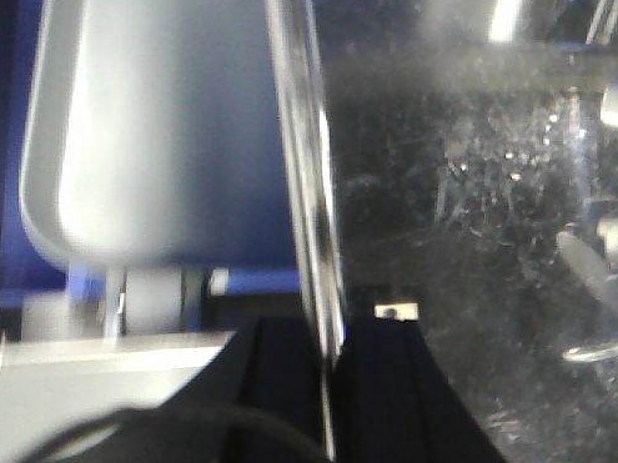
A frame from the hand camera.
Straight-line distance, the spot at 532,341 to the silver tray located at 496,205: 0.037 m.
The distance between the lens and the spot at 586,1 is 0.208 m.
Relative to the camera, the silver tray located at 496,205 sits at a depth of 0.162 m.
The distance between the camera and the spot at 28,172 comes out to 0.249 m.
